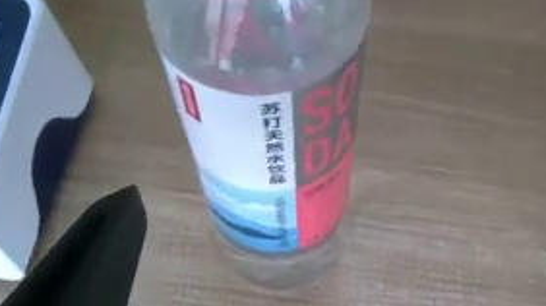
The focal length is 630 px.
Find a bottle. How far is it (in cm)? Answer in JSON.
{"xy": [258, 4], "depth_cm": 13.6}
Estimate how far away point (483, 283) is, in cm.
29.4
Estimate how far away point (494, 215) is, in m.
0.31
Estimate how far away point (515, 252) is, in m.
0.30
